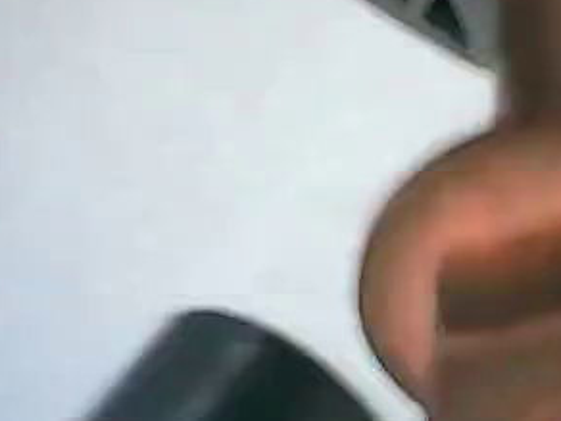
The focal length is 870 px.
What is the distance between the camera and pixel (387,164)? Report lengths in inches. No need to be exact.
7 inches.

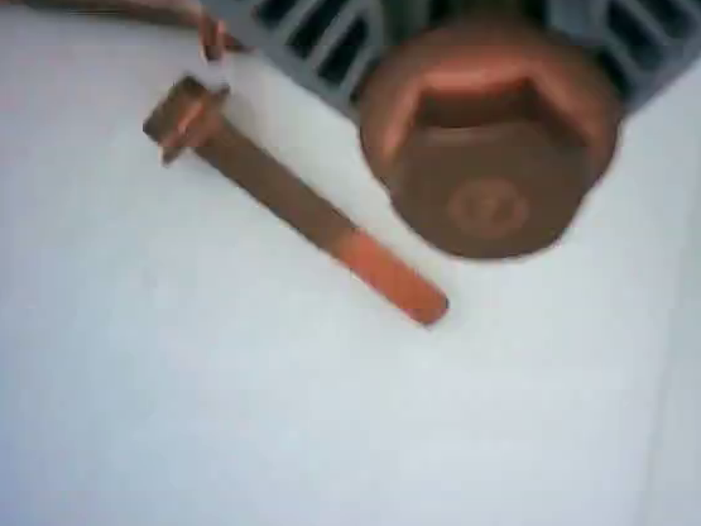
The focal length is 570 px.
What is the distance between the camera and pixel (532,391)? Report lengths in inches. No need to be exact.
10 inches.

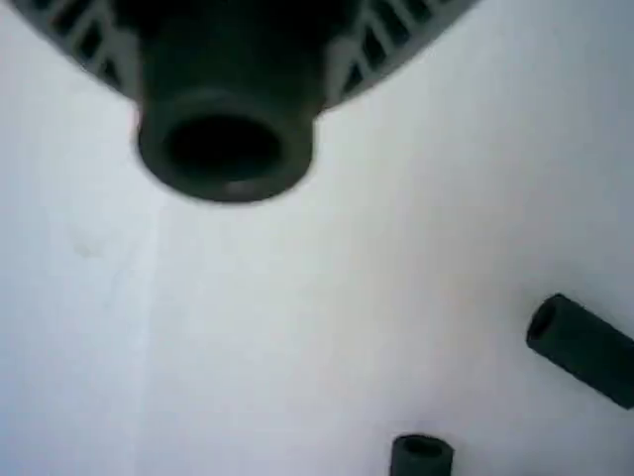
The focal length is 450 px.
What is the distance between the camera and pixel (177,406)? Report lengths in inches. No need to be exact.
11 inches.

